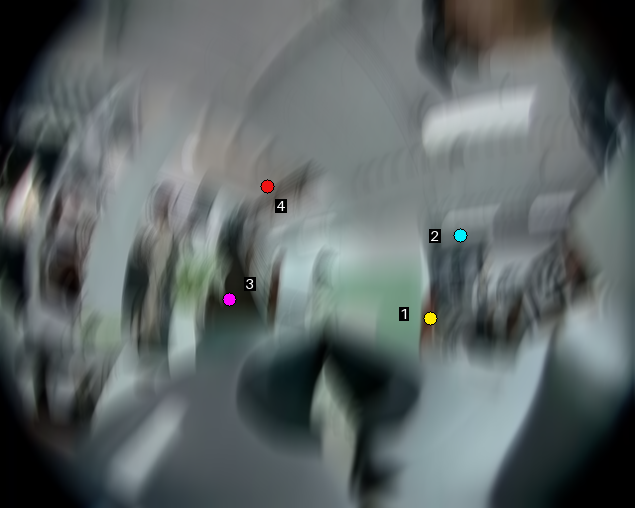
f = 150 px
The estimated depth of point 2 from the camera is 3.29m.
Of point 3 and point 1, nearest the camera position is point 1.
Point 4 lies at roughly 7.04m from the camera.
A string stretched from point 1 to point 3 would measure 3.97m.
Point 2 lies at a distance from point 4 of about 8.19m.
